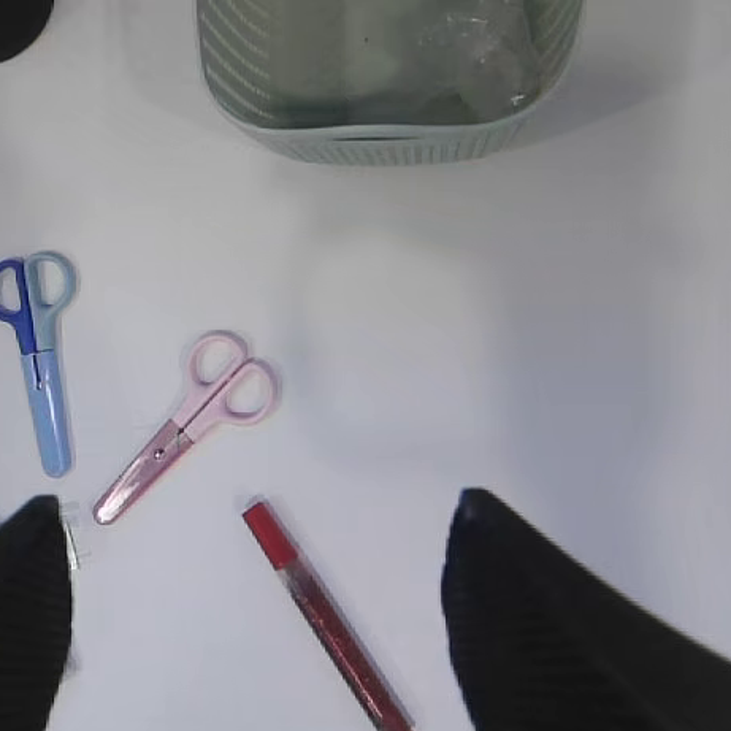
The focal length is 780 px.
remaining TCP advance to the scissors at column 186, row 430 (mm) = 253
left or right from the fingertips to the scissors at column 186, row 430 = left
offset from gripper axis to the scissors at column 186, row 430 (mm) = left 30, then down 133
